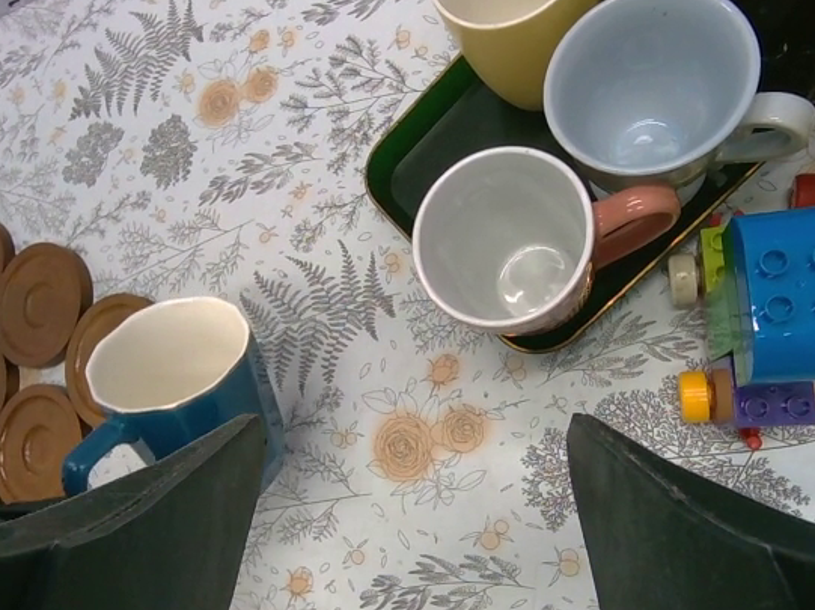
[request] What is the remaining forward travel for the fingers to reach the yellow wheel at (693, 383)? Roughly is fine. Answer in a sentence.
[reply] I'd say 0.10 metres.
[request] Estimate how much forward motion is left before the fingertips come level with the blue cup. Roughly is fine. Tell me briefly.
[reply] Around 0.12 metres forward.
[request] Which way should the end effector shift to line up with the blue cup, left or right? Answer in a sentence.
[reply] The answer is left.
